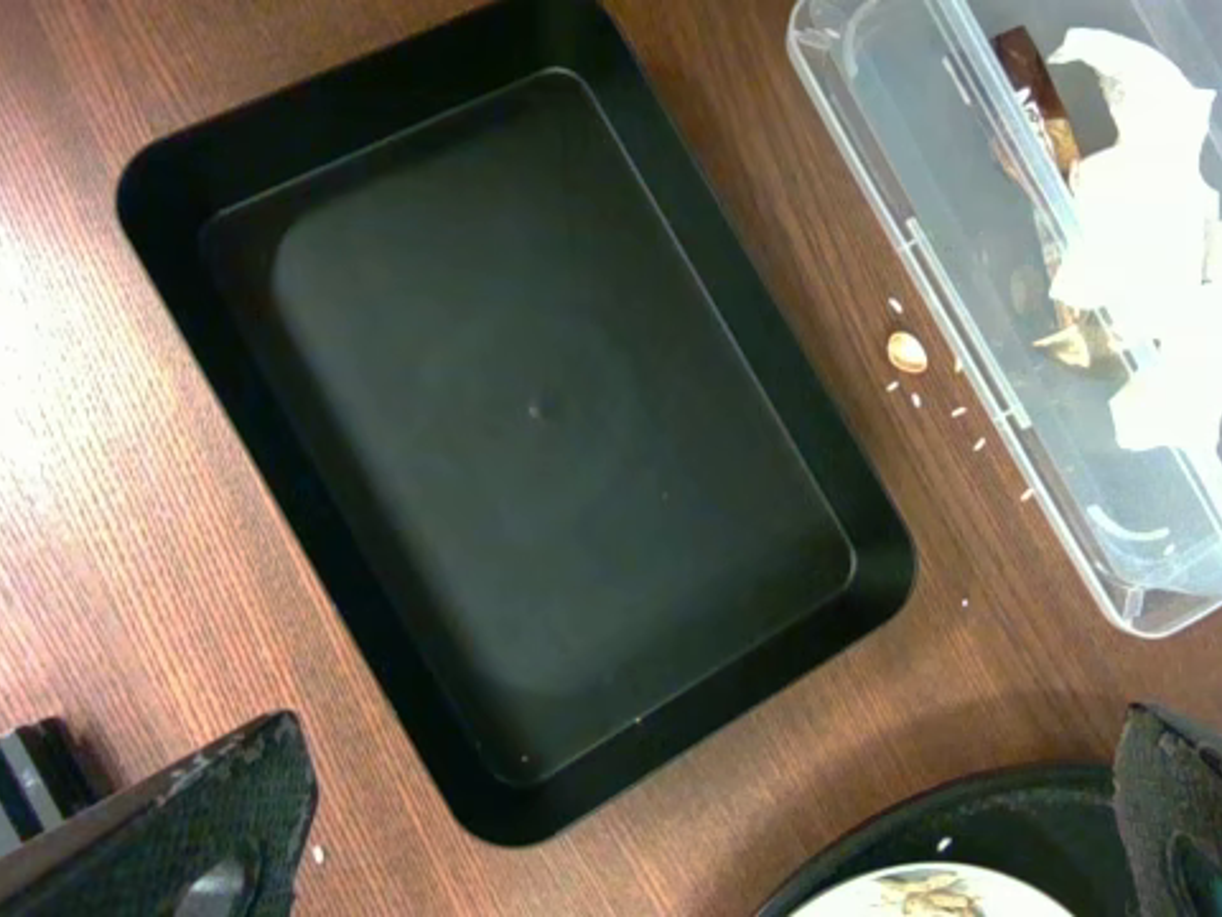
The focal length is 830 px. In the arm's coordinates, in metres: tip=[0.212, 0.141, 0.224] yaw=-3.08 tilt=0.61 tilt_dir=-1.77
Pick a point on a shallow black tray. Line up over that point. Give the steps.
Shallow black tray: at (540, 406)
Where the gripper would land: (608, 622)
Gap right in the image ≈ -0.030 m
Gap up in the image ≈ 0.085 m
Image right, in the arm's axes = (cos(yaw), sin(yaw)) = (cos(-3.08), sin(-3.08)) = (-0.998, -0.062)
Image up, in the arm's axes = (-sin(yaw), cos(yaw)) = (0.062, -0.998)
Move = gap right × image right + gap up × image up = -0.030 × (-0.998, -0.062) + 0.085 × (0.062, -0.998) = (0.035, -0.083) m
New position = tip + move = (0.212, 0.141) + (0.035, -0.083) = (0.247, 0.058) m
Length of the move = √(0.035² + (-0.083)²) = 0.090 m
Lined up before moving (within 0.02 m)? 0.090 ≥ 0.02, so no
